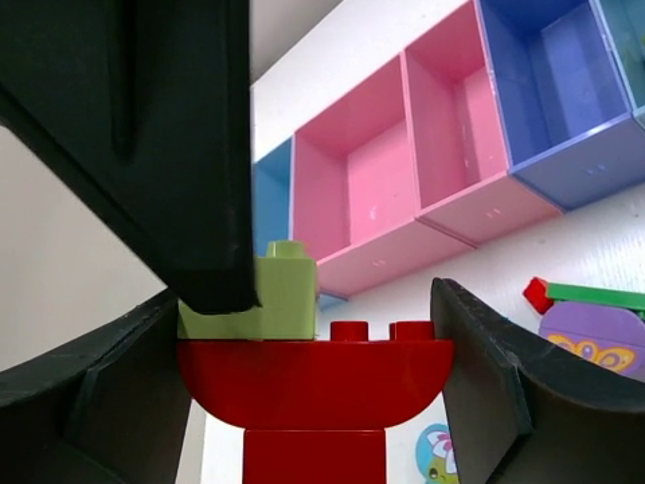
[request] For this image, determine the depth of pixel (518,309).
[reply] 14.5 in
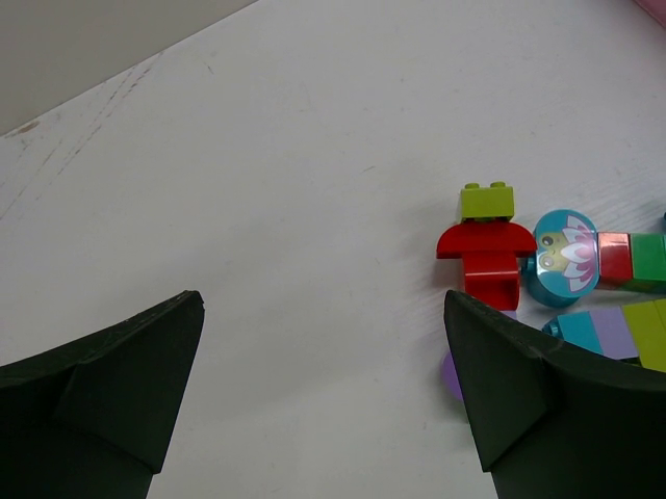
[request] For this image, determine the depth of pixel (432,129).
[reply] 14.2 in
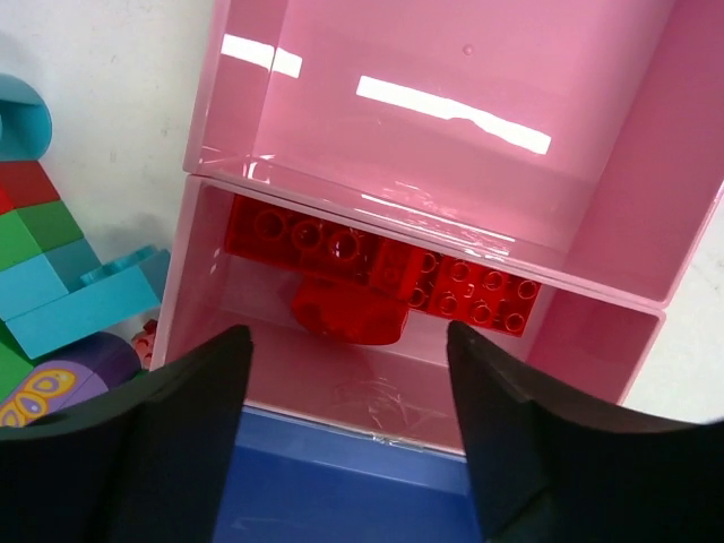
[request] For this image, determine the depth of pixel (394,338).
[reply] 7.9 in
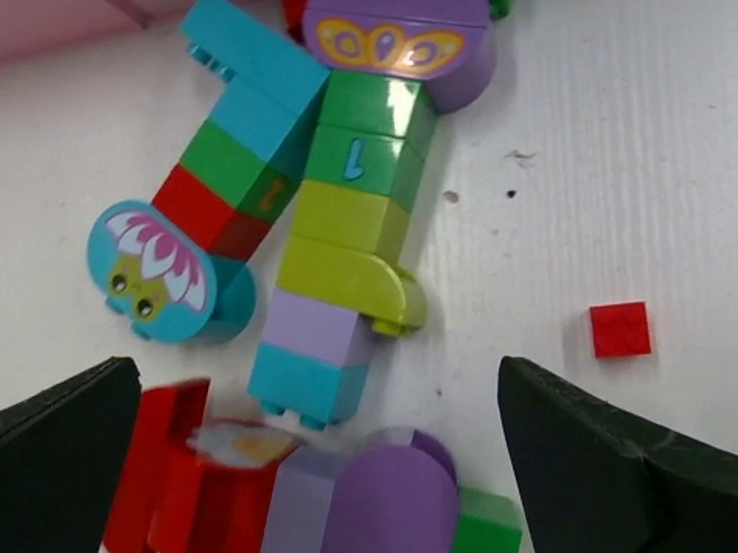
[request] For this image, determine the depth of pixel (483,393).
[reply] 8.4 in
